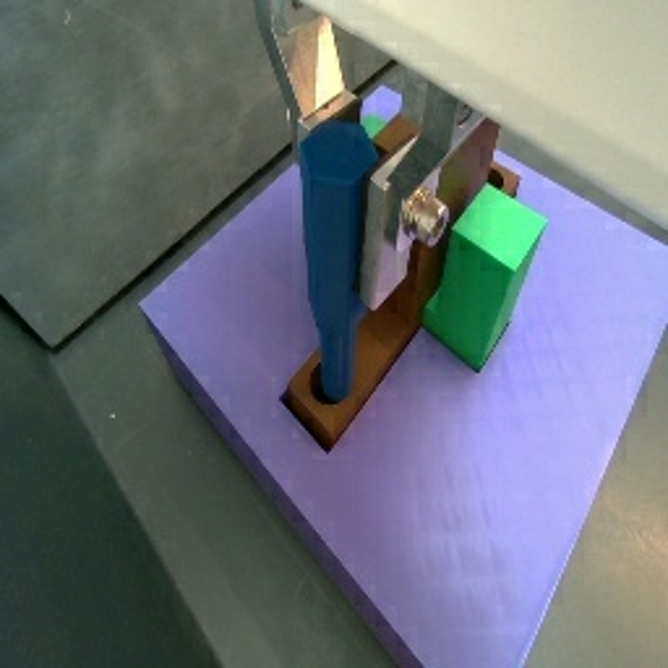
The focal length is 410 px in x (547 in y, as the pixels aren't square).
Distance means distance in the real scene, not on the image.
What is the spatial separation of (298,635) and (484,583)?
0.317 feet

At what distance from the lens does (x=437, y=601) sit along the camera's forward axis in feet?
0.532

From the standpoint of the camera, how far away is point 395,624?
0.159 meters

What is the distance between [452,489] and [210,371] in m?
0.129

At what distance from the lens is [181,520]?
0.774ft

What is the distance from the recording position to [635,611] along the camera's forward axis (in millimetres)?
203

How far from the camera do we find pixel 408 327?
0.210 m

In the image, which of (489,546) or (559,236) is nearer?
(489,546)

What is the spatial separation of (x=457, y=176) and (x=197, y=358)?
0.485 ft

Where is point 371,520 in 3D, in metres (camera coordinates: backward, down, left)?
(-0.178, 0.060, -0.020)

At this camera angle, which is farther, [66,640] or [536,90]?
[66,640]

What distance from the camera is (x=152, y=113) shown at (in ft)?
1.053

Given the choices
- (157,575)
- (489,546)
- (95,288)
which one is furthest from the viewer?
(95,288)

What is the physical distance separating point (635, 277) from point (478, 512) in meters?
0.147

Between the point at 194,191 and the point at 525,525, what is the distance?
29.7cm

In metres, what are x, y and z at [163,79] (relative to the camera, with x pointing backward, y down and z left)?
(-0.324, -0.155, 0.131)

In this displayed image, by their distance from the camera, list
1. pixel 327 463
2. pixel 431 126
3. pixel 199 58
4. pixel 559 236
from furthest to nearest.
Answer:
1. pixel 199 58
2. pixel 559 236
3. pixel 327 463
4. pixel 431 126

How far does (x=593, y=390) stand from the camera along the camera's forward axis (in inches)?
7.87

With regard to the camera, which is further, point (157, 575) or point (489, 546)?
point (157, 575)

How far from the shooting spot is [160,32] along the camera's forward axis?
32.2 centimetres

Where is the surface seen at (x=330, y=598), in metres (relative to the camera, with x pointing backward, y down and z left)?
(-0.213, 0.103, -0.002)

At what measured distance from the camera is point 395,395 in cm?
20.5

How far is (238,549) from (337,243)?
159mm
